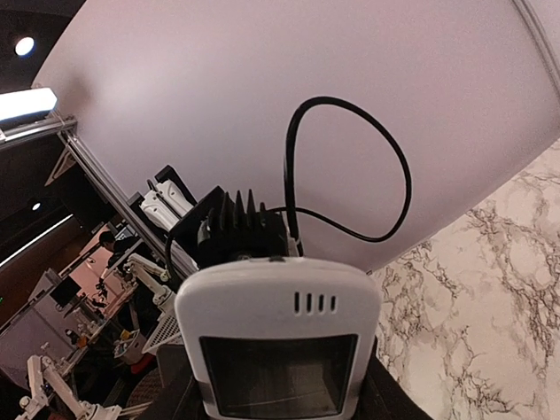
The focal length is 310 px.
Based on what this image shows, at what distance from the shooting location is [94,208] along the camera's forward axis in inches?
31.83

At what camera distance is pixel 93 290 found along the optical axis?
3130mm

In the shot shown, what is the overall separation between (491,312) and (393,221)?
323 mm

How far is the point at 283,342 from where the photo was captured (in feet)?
0.219

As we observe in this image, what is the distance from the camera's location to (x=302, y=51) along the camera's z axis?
0.532 meters

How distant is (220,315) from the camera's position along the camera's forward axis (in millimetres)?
65

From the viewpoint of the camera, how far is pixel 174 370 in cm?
13.6

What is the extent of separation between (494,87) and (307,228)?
1.746ft

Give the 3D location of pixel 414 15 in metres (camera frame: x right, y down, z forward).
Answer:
(0.271, -0.388, 0.486)

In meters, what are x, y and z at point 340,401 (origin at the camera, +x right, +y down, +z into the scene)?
(0.017, 0.053, 0.072)

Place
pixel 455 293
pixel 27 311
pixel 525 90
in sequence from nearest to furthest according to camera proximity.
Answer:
pixel 455 293, pixel 525 90, pixel 27 311

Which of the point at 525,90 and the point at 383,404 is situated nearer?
the point at 383,404

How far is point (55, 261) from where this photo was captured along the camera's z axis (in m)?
3.474

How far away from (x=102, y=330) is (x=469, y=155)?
10.751 feet

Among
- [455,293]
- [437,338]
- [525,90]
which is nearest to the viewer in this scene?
[437,338]

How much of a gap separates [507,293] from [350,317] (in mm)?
417

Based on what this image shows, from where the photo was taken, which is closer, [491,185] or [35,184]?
[491,185]

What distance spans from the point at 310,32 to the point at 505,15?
45.5 centimetres

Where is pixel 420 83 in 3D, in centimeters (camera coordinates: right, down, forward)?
(28.3, -25.3, 53.5)

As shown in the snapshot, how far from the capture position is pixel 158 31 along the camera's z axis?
541 millimetres

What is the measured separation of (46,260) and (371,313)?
15.469 feet

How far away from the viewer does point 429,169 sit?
592 millimetres

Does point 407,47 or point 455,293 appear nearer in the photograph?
point 455,293
